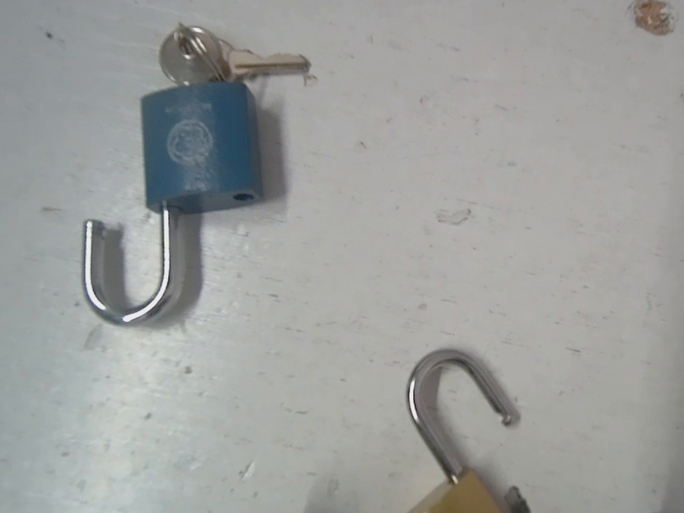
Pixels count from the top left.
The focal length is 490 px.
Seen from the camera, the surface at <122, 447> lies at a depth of 12.0 cm.
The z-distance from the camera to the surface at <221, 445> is 11.6 cm.
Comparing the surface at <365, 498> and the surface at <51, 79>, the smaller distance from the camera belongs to the surface at <365, 498>.
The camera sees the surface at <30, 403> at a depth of 12.5 cm.
